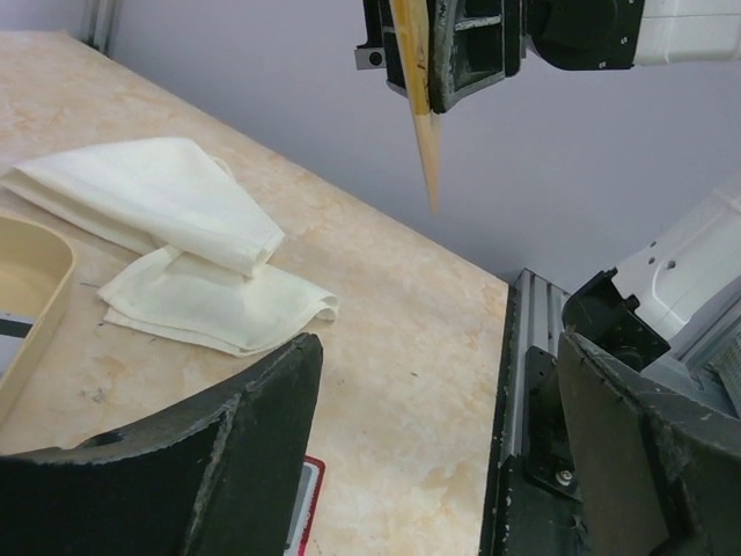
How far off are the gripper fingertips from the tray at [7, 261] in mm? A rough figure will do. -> 349 mm
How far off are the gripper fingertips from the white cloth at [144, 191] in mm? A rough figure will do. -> 394 mm
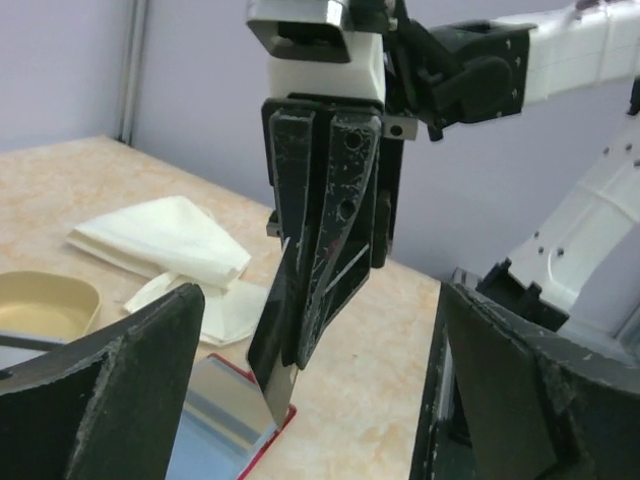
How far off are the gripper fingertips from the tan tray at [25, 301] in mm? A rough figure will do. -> 391 mm
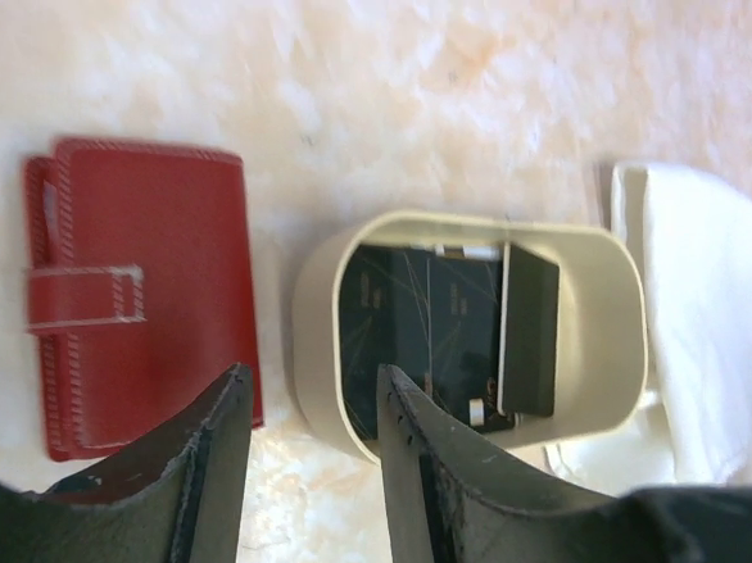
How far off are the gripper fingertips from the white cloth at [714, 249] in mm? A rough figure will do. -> 334 mm
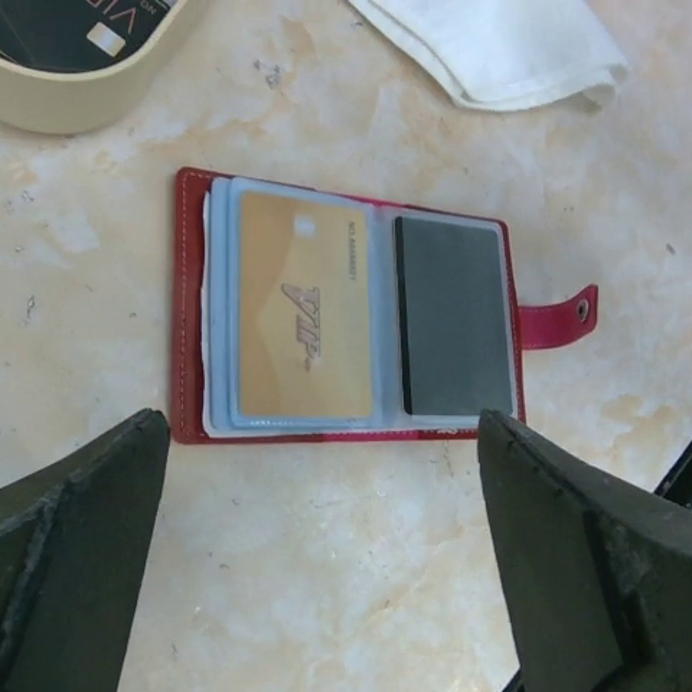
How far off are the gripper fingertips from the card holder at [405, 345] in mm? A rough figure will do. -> 114 mm
